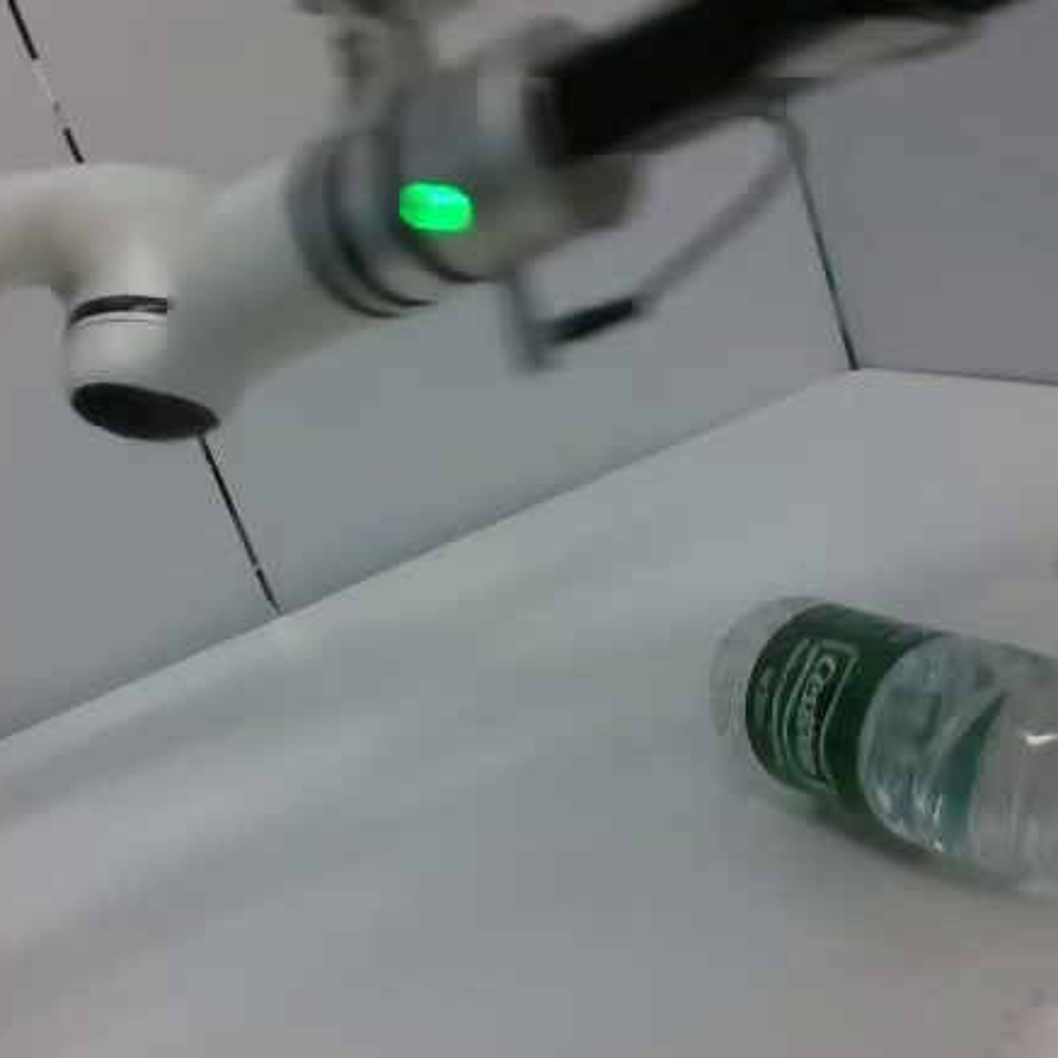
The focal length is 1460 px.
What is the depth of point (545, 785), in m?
0.551
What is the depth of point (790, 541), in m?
0.702
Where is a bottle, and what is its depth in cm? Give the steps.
Pixel: (986, 751)
Opposite edges: (954, 858), (1028, 653)
Apparent span = √((1028 - 954)² + (858 - 653)²) = 218 px
Physical span ≈ 5.9 cm
Depth = focal length × physical span / apparent span = 1460 × 5.9 / 218 = 39.5 cm
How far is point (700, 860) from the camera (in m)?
0.462
